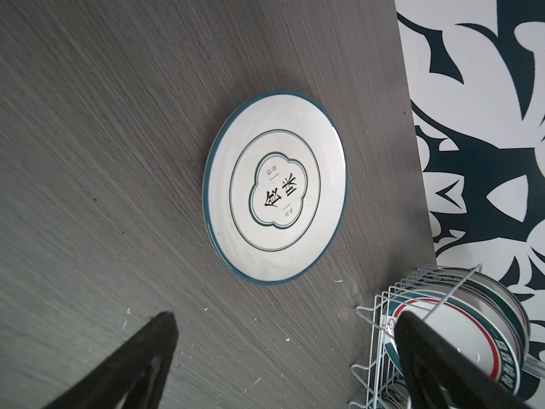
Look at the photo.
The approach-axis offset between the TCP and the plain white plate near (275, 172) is 17.3 centimeters.
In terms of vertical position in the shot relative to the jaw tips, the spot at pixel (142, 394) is further down.
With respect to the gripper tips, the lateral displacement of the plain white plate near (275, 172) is 0.5 centimeters to the left.
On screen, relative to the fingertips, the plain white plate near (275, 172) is higher.
